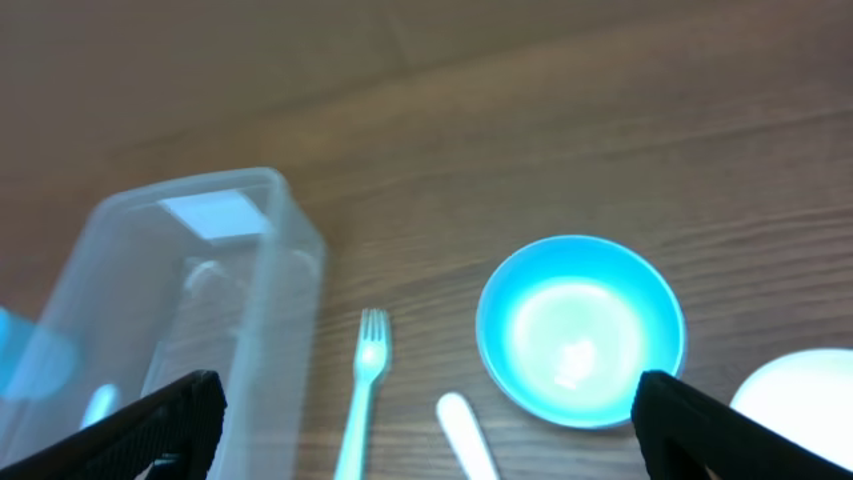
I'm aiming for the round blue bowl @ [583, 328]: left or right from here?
right

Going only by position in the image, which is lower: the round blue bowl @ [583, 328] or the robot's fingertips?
the robot's fingertips

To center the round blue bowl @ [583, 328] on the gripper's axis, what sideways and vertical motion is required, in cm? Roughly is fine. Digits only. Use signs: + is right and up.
[11, -11]

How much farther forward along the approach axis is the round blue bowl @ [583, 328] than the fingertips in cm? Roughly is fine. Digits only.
18

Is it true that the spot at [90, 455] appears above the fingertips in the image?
no

